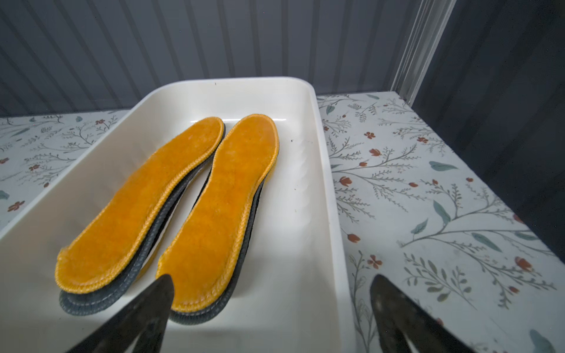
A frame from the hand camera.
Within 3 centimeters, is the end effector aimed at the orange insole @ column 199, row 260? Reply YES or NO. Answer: NO
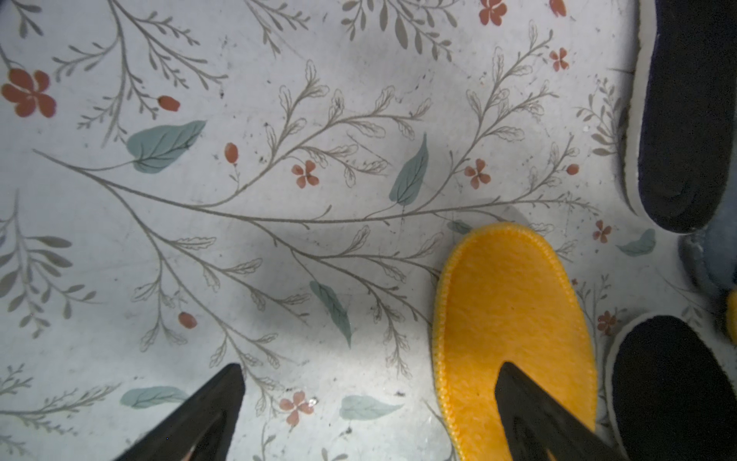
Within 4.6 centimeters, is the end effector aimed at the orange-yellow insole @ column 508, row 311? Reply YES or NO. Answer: NO
